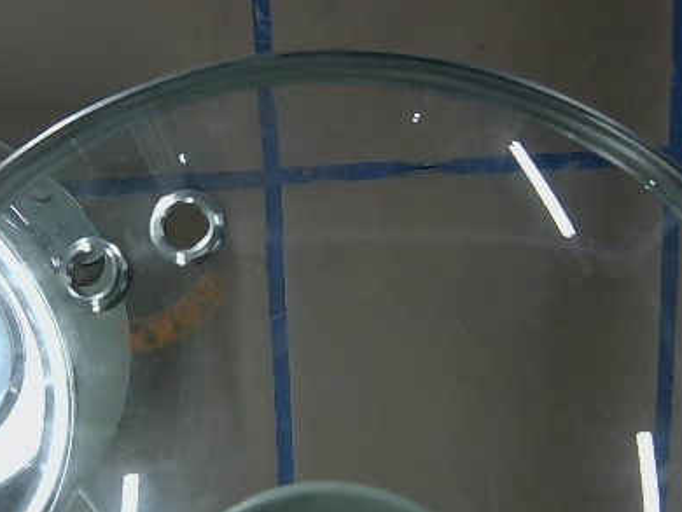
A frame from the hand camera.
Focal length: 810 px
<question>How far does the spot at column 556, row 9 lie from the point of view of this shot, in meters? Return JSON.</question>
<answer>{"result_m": 0.481}</answer>
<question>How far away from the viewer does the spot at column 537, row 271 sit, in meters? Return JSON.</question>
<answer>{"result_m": 0.496}</answer>
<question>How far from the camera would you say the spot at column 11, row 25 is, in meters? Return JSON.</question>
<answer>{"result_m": 0.460}</answer>
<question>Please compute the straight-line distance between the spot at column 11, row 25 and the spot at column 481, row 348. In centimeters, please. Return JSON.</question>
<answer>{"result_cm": 33.6}</answer>
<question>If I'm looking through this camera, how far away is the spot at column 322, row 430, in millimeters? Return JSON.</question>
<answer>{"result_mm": 502}</answer>
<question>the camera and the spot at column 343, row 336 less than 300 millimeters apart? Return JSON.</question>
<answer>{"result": false}</answer>
